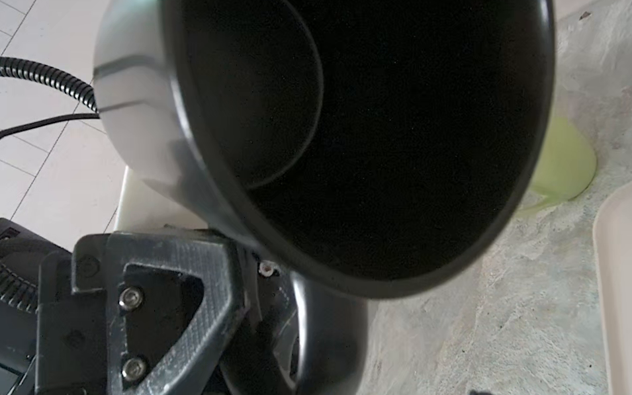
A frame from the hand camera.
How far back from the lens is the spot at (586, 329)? Approximately 36.1 centimeters.
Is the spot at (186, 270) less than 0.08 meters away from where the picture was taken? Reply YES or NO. NO.
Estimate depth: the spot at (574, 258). 39.9 centimeters.
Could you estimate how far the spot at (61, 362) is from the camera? That's 16.6 centimeters.
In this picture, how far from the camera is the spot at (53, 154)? The camera is 69.0 centimeters from the spot at (53, 154).
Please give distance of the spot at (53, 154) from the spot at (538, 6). Approximately 74.3 centimeters.
